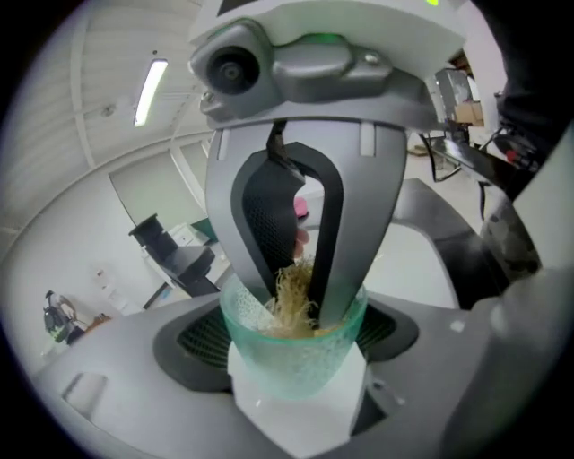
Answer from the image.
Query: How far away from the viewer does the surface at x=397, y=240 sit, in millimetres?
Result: The surface at x=397, y=240 sits about 173 millimetres away.
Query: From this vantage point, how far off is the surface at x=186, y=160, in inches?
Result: Roughly 110.1 inches.
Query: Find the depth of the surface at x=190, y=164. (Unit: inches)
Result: I'd say 114.3 inches.
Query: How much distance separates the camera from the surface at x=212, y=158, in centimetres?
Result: The surface at x=212, y=158 sits about 8.0 centimetres away.
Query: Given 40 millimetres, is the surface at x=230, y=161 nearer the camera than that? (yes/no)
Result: No
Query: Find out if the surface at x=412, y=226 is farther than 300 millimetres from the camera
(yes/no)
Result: No
